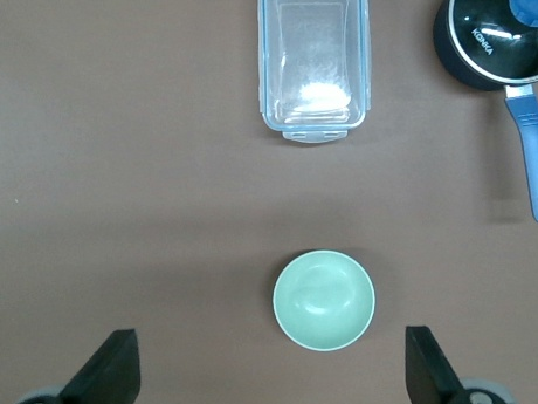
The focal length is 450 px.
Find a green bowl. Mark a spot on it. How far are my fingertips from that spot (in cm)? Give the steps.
Where the fingertips would meet: pixel (272, 335), depth ≈ 16.4 cm
Green bowl: pixel (323, 300), depth ≈ 63.6 cm
Forward = object depth − fingertip depth = 63.6 − 16.4 = 47.2 cm
Right of the fingertips ≈ 4.0 cm
Down from the fingertips ≈ 12.3 cm
Total distance = √(forward² + right² + down²) = √(47.2² + 4.0² + 12.3²) = 48.9 cm
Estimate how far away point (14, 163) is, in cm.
64.5
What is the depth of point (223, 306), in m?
0.646
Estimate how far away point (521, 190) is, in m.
0.636
